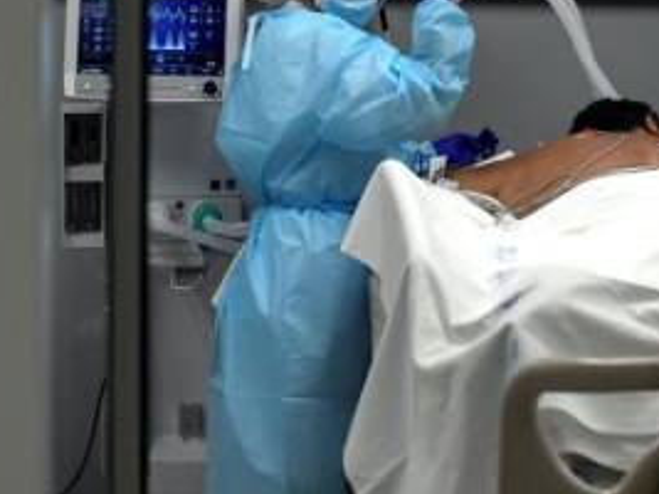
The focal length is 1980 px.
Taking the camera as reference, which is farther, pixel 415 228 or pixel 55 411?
pixel 415 228

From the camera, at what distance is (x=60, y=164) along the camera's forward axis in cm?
121

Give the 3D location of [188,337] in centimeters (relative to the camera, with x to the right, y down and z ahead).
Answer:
(-27, 18, 392)

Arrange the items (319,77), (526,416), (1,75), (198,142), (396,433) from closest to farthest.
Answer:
1. (1,75)
2. (526,416)
3. (396,433)
4. (319,77)
5. (198,142)

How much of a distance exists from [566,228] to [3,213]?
6.29 ft

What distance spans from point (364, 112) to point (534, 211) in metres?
0.33

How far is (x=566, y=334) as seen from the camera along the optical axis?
239 cm

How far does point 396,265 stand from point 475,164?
0.95 meters

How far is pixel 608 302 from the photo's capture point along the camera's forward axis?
7.87 feet

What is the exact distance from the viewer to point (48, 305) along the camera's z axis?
1.17 meters

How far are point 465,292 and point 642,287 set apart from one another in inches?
9.8

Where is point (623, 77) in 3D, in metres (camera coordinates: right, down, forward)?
(0.65, -0.38, 4.37)

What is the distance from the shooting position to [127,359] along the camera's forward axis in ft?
3.70

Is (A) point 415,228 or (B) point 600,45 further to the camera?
(B) point 600,45

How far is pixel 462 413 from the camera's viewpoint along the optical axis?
2.40m

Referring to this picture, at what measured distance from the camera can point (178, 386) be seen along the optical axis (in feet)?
12.9

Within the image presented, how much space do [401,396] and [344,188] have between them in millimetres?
756

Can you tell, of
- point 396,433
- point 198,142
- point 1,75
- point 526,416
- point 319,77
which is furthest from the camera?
point 198,142

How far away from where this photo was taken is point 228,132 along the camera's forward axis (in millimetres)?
3401

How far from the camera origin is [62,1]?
130 centimetres

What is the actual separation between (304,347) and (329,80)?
0.45 meters

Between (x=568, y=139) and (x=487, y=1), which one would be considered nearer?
(x=568, y=139)

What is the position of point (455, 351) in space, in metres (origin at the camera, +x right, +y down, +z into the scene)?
(0.15, 0.13, 2.43)
